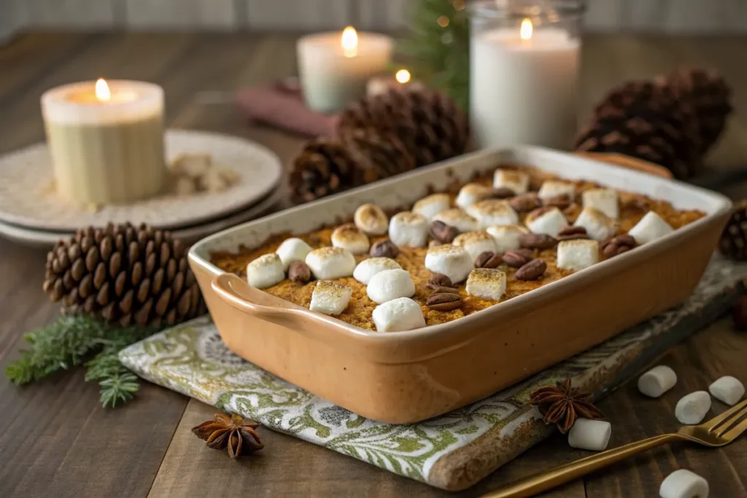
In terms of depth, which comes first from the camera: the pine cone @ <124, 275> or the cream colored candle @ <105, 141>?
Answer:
The pine cone.
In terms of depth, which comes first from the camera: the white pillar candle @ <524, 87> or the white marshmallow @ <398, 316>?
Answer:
The white marshmallow.
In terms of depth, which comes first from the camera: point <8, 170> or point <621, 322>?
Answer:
Point <621, 322>.
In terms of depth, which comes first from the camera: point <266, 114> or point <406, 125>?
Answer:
Point <406, 125>.
